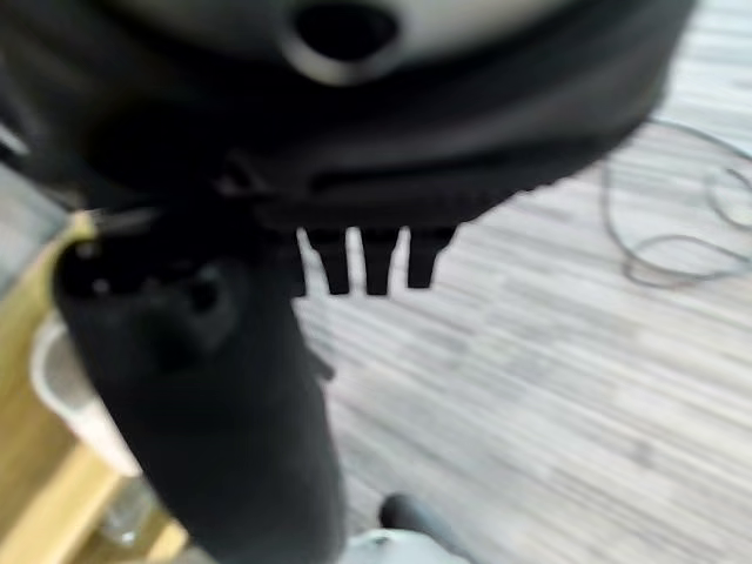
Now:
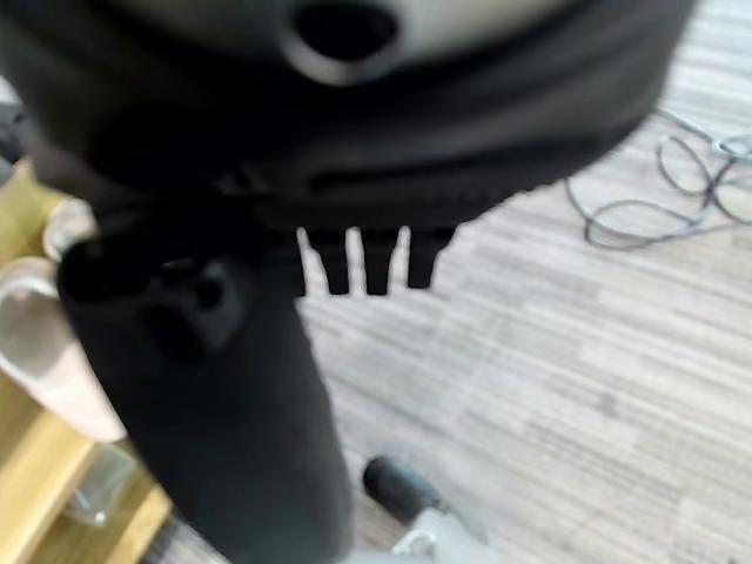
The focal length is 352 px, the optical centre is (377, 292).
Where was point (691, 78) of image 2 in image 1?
[746, 102]
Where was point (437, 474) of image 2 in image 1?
[457, 515]
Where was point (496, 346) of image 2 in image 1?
[523, 384]
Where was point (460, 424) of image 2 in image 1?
[482, 465]
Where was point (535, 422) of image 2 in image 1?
[562, 468]
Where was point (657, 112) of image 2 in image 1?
[708, 139]
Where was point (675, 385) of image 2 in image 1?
[720, 439]
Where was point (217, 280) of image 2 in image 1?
on the gripper
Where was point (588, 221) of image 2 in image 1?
[629, 256]
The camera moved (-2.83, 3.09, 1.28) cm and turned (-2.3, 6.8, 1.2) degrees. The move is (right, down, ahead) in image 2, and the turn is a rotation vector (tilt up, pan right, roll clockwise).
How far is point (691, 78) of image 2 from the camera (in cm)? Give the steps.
Same point in image 1: (746, 102)
Lens distortion: small
With the camera's turn undone = (746, 102) rotated by (2.3, -6.8, -1.2) degrees = (671, 98)
Disparity in x = 671 - 691 = -20 px
Pixels from centre = 671 - 377 = 294 px
Depth = (focal length * move right - pixels from centre * move ahead) / disparity = (352 * (-2.83) - 294 * 1.28) / (-20) = (-996.16 - 376.32) / (-20) = -1372.48 / (-20) = 68.6 cm
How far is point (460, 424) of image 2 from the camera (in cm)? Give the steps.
Same point in image 1: (482, 465)
Lens distortion: small
With the camera's turn undone = (482, 465) rotated by (2.3, -6.8, -1.2) degrees = (440, 442)
Disparity in x = 440 - 460 = -20 px
Pixels from centre = 440 - 377 = 63 px
Depth = (focal length * move right - pixels from centre * move ahead) / disparity = (352 * (-2.83) - 63 * 1.28) / (-20) = (-996.16 - 80.64) / (-20) = -1076.8 / (-20) = 53.8 cm
